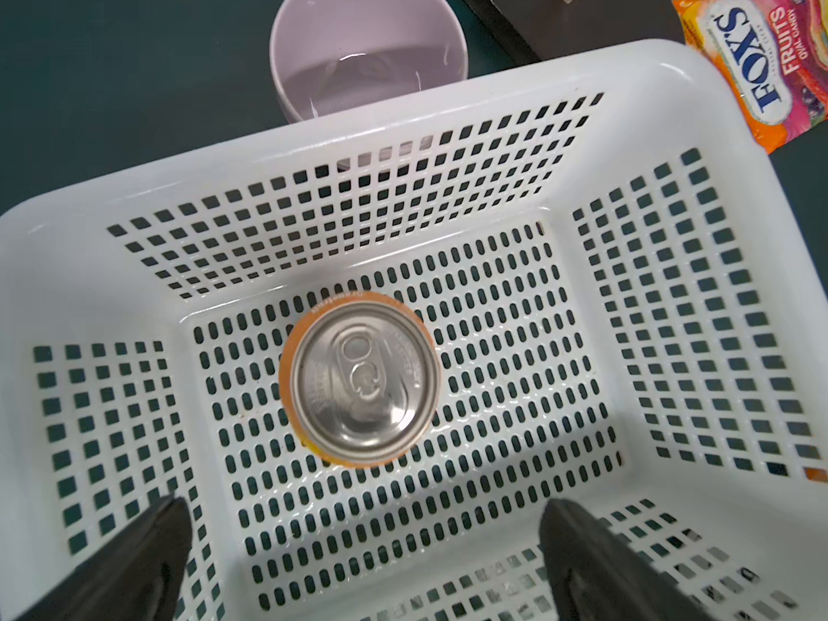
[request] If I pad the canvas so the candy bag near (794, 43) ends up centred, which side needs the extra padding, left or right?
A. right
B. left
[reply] A. right
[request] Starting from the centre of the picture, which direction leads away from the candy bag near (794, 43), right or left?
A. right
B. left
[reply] B. left
